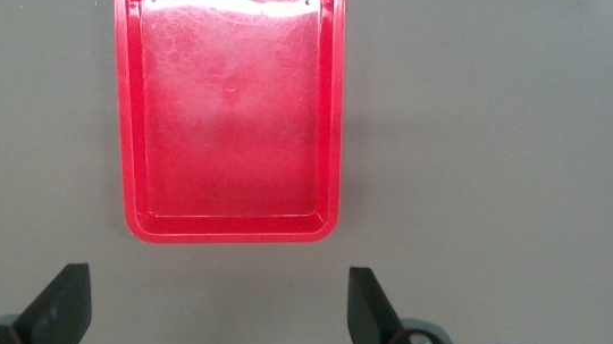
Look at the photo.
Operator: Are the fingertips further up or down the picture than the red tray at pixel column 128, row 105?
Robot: down
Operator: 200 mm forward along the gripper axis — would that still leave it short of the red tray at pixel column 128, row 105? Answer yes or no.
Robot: yes
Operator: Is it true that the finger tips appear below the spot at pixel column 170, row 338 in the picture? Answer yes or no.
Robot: no
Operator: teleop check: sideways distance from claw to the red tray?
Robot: 132 mm to the left
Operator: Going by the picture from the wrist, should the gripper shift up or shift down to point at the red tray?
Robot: up
